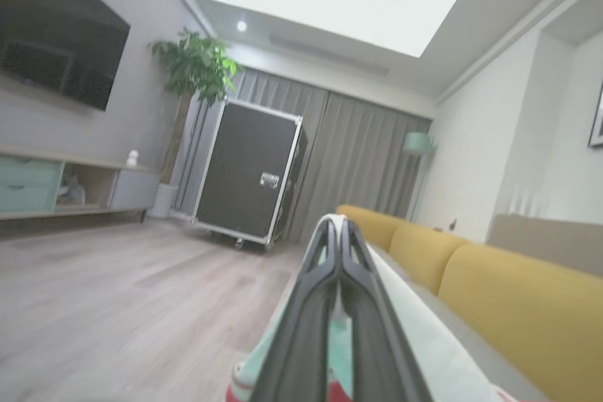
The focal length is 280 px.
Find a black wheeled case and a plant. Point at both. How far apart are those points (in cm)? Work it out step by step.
Black wheeled case: at (249, 176), depth ≈ 251.1 cm
Plant: at (196, 65), depth ≈ 270.9 cm
Offset in the image plane ≈ 124.8 cm
Depth offset = 270.9 − 251.1 = 19.8 cm
Straight-line distance = √(offset in the image plane² + depth offset²) = √(124.8² + 19.8²) = 126.4 cm
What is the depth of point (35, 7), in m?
1.429
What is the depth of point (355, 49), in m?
3.136
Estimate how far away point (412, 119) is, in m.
3.763
